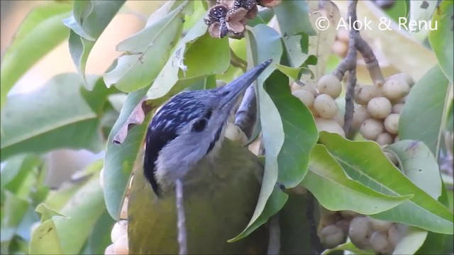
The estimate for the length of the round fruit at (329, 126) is 1.8 cm.
